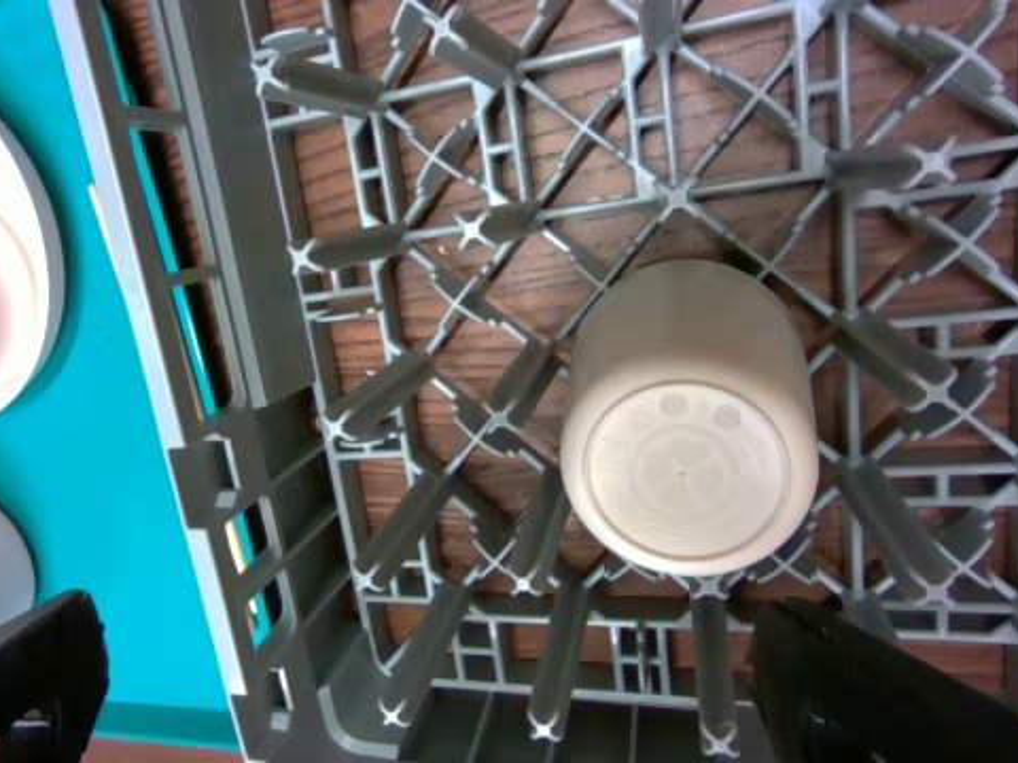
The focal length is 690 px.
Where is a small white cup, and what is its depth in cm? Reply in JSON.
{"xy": [692, 424], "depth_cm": 15.3}
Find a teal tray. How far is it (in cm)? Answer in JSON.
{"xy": [64, 463], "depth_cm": 38.0}
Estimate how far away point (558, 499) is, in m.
0.25
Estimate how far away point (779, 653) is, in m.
0.09
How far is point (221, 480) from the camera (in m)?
0.25
